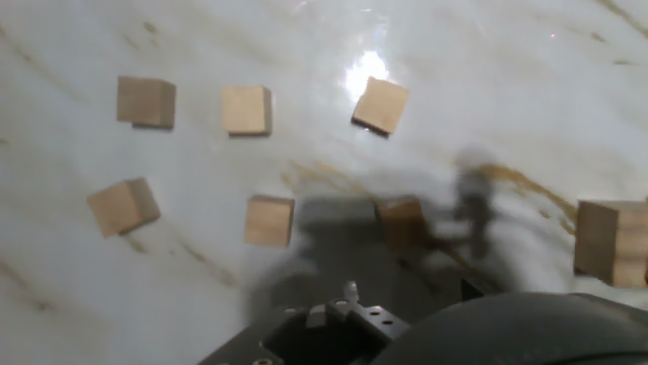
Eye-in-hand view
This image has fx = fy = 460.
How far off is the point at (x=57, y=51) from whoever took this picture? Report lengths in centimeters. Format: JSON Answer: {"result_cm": 33.4}
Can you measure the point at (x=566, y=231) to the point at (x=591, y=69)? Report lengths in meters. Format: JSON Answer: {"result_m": 0.118}
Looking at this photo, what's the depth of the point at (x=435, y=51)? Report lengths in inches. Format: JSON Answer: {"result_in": 13.0}
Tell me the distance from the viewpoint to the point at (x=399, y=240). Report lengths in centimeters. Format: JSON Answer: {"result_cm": 31.3}
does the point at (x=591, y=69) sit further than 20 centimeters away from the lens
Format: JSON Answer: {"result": true}
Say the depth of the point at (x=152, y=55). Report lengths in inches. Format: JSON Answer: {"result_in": 13.1}
